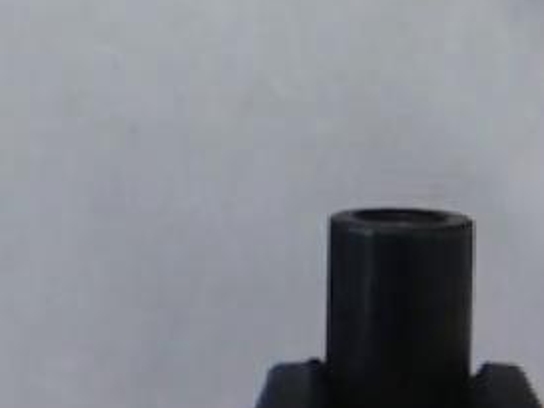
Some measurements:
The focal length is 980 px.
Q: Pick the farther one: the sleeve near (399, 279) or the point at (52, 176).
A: the point at (52, 176)
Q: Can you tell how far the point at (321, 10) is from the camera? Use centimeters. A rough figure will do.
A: 35 cm
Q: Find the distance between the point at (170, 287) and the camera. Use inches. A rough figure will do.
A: 13 in
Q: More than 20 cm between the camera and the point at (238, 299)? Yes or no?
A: yes
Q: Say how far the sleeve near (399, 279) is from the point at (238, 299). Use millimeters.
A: 224 mm
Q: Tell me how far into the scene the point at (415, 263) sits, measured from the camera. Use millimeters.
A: 109 mm
